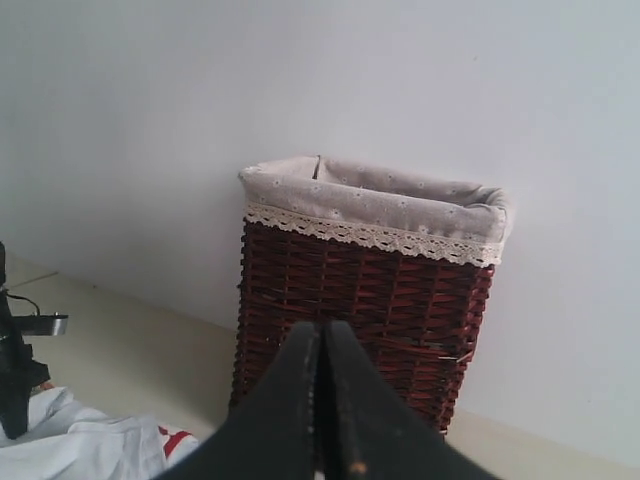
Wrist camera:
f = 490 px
Compared with the spot at column 114, row 21, is the spot at column 282, row 240 closer to the camera? Yes or no? -> Yes.
How far is the spot at column 623, row 91 from where the picture was taken? Roughly is fine. -> Around 24 inches.
Judging from the image, how far is the spot at column 133, row 84 from the spot at column 282, row 240? Roughly is fine. -> Around 20 inches.
Checking: how far is the spot at column 390, row 318 from my camera right now? Roughly is fine. -> Around 21 inches.
The spot at column 293, row 391 and the spot at column 133, row 84: how much farther off is the second one? Roughly is fine. -> Around 32 inches.
what depth is the spot at column 455, row 335 at
Roughly is fine. -> Around 21 inches.
How long would a straight line from the spot at column 455, row 335 to the spot at column 293, row 391 be? Roughly is fine. -> Around 19 inches.
